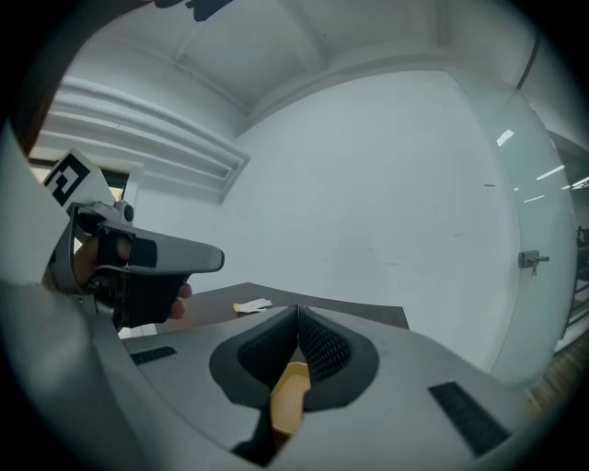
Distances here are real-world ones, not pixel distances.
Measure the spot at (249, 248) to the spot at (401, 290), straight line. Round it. 121 cm
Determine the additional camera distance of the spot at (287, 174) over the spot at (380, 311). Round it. 49 cm
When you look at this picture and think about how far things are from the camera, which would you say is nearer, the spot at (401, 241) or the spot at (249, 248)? the spot at (401, 241)
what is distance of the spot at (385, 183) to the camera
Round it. 73 cm
